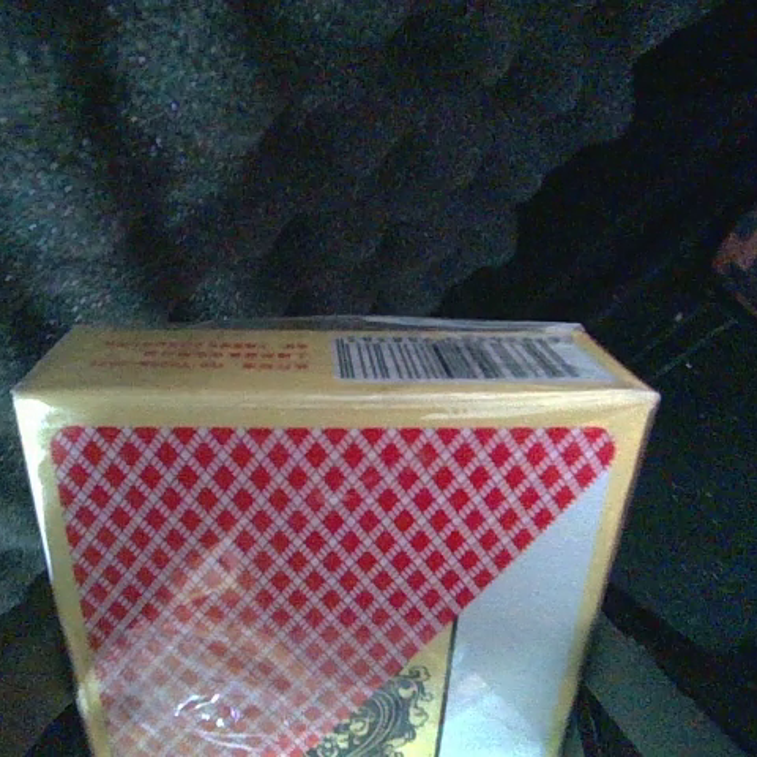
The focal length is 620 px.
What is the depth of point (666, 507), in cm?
14.8
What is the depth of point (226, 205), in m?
0.08
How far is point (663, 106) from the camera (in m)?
0.12
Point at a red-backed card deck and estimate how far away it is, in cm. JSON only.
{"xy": [289, 508], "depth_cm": 6.4}
